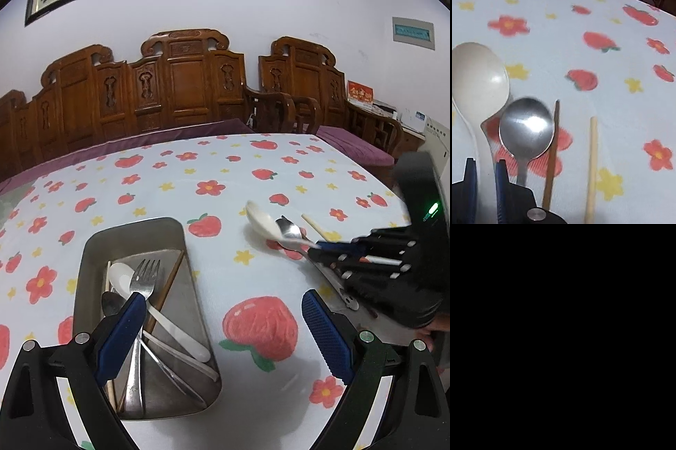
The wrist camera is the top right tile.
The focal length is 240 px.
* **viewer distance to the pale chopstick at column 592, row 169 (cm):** 19
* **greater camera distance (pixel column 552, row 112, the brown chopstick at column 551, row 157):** pixel column 552, row 112
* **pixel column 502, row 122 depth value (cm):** 17
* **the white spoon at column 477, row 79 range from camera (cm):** 17
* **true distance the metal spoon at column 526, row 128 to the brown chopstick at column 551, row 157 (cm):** 3
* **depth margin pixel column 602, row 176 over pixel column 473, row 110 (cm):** 3
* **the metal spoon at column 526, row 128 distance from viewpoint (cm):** 17
